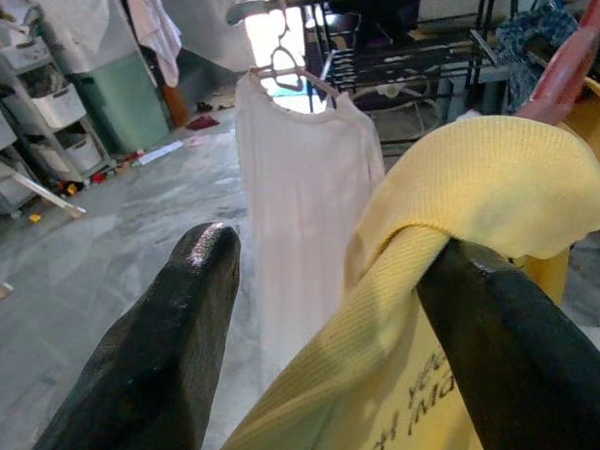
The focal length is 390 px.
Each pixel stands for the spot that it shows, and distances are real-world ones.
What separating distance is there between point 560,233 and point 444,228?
4.9cm

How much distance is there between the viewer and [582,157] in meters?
0.10

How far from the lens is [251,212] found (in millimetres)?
655

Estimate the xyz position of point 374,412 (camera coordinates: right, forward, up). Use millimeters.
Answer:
(20, 107, -52)

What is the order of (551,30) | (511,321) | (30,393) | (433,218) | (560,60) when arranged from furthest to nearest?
(30,393) → (551,30) → (560,60) → (433,218) → (511,321)

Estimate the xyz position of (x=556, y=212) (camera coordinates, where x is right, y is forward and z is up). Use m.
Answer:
(0.069, 0.104, 0.003)

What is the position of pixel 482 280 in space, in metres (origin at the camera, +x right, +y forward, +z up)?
(0.033, 0.071, -0.010)

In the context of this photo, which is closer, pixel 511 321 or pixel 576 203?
pixel 511 321

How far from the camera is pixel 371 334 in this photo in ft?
0.26

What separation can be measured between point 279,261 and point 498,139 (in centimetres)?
61.1

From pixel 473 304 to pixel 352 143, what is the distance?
54.8 cm

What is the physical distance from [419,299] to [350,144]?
1.739 ft

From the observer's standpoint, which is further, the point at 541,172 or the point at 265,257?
the point at 265,257

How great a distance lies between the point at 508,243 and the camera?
0.10 m

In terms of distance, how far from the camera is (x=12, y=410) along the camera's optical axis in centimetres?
104.2

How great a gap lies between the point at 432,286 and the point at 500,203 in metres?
0.03

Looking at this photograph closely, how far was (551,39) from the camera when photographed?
0.55m

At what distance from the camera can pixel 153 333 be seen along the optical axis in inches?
2.39

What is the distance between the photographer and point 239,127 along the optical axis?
0.64 meters

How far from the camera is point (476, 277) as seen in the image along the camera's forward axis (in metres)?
0.07

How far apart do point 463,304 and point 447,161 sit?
0.125 feet

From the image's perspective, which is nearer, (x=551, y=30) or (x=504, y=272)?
(x=504, y=272)

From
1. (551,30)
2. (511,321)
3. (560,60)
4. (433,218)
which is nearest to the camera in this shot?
(511,321)
